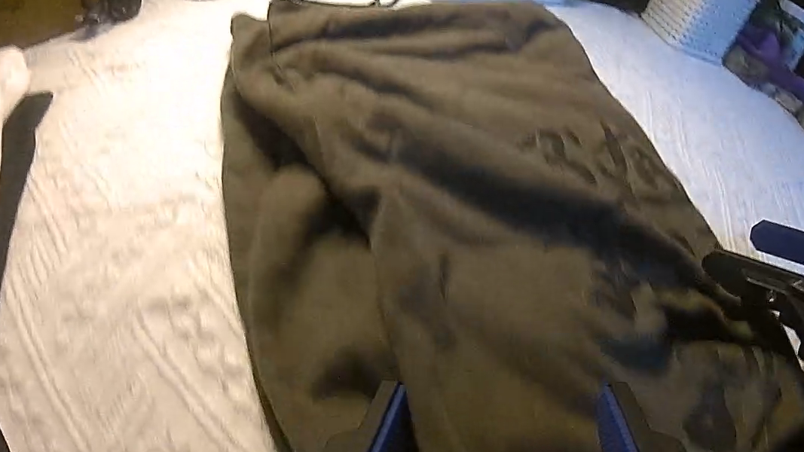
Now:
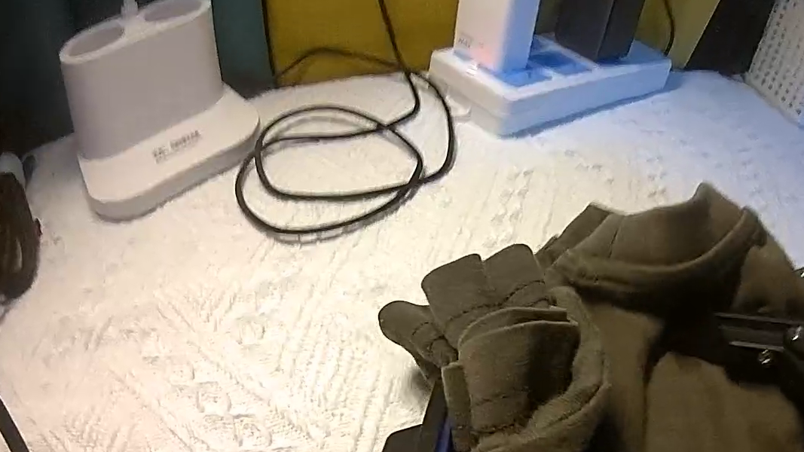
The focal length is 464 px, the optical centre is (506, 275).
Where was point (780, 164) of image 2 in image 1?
[635, 55]
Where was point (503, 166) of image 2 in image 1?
hidden
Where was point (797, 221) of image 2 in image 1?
[629, 77]
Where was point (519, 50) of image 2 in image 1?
out of view
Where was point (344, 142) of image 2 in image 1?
out of view
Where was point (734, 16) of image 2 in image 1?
out of view
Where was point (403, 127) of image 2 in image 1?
out of view
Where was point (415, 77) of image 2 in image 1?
out of view
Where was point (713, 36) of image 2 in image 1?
out of view
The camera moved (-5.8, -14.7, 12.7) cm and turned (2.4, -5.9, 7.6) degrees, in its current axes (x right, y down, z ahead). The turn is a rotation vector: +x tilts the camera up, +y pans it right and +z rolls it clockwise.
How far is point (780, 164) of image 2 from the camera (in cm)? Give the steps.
In image 1: (635, 55)
Lens distortion: too large to triangulate
Estimated depth ≈ 30.1 cm
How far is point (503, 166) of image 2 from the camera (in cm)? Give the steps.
In image 1: hidden, so can't triangulate
Estimated depth ≈ 23.1 cm
